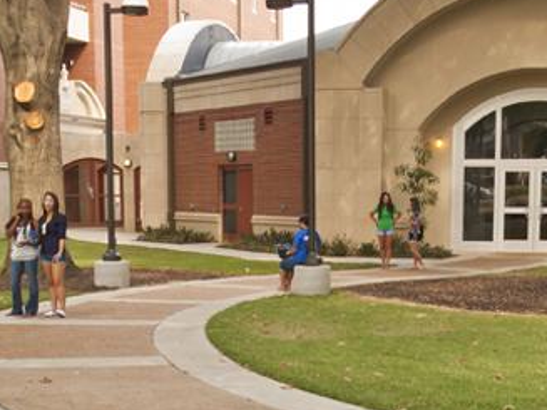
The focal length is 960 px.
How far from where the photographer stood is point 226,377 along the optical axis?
9.32 m

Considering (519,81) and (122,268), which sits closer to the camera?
(122,268)

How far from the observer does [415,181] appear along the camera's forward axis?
2557 centimetres

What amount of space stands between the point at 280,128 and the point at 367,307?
1419cm

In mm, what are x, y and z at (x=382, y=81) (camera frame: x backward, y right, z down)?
(-26370, 2980, -3330)

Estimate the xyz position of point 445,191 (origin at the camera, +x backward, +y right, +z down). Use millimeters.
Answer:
(-26226, 4730, -355)

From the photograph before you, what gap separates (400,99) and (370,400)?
18.8m

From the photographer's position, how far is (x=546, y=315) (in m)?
13.8

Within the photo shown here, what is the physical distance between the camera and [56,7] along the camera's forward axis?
18.7m

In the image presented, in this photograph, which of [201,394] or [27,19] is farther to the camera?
[27,19]

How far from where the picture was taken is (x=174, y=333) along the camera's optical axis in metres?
12.1

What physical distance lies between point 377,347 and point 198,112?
21474 millimetres

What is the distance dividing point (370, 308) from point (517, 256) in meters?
11.1

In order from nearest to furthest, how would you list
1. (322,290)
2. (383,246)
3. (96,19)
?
1. (322,290)
2. (383,246)
3. (96,19)

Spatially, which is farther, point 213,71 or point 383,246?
point 213,71

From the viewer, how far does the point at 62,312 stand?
45.0 ft

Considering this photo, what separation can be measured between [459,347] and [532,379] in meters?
1.97

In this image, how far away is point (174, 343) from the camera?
11.3 meters

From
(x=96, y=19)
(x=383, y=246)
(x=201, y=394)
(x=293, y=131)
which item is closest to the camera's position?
(x=201, y=394)

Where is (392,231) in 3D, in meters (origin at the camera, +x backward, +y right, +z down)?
(-22.85, 2.84, 0.65)

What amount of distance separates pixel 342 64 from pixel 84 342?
1604 centimetres

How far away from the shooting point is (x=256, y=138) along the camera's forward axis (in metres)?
29.4

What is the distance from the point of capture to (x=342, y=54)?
2601cm
